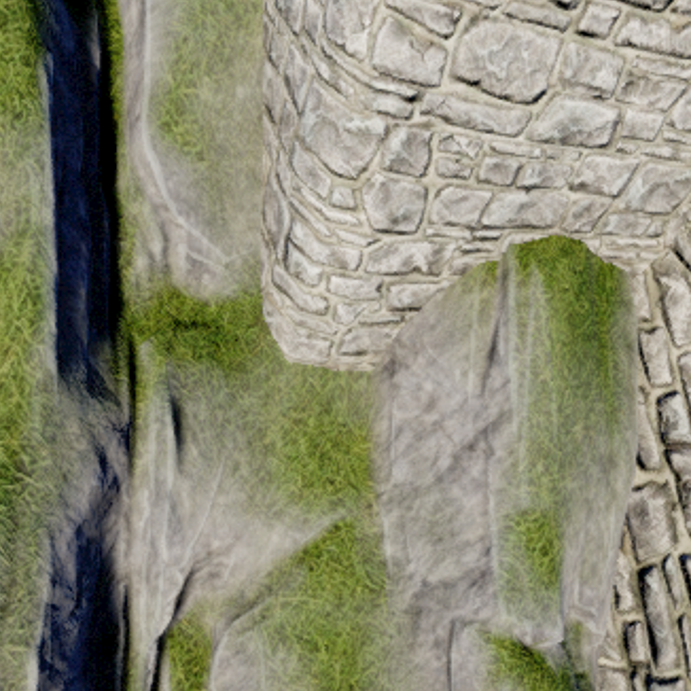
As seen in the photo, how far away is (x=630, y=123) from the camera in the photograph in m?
5.68

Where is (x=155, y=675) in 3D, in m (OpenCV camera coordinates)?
(-1.79, 3.17, 6.92)

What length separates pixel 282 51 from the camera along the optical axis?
6100 mm

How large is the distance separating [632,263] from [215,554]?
527cm

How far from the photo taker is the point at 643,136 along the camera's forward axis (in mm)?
5836

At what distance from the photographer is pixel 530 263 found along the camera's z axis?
626 centimetres

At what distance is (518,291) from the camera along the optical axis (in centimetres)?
621

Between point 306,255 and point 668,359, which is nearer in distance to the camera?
point 306,255

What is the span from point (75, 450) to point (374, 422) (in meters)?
2.82

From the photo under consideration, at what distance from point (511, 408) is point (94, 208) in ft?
14.0

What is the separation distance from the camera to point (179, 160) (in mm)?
6682

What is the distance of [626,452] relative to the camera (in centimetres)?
661

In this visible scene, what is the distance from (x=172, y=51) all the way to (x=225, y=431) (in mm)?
3715

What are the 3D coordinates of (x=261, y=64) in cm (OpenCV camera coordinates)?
(-81, -280, 671)

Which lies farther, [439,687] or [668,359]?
[668,359]

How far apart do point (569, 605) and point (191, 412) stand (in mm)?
4050

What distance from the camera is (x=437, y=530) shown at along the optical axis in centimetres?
637

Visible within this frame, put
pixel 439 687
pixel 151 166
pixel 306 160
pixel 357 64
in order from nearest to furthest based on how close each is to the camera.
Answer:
pixel 357 64, pixel 306 160, pixel 439 687, pixel 151 166

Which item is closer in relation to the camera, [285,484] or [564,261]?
[564,261]

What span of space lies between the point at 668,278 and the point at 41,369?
6.11m

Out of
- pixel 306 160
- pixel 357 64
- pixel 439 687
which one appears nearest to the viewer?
pixel 357 64

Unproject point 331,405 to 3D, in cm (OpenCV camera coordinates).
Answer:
(-11, 60, 696)

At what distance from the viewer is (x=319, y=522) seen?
6758 millimetres
